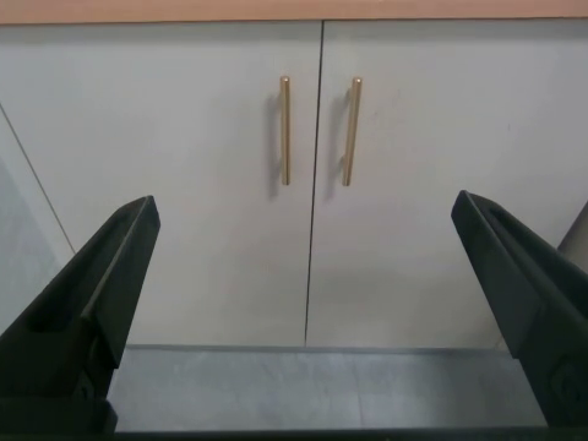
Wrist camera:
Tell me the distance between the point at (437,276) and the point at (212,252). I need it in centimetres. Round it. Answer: 39 centimetres
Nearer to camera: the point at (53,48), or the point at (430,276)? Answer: The point at (53,48)
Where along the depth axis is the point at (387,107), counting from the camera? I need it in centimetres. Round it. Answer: 48 centimetres
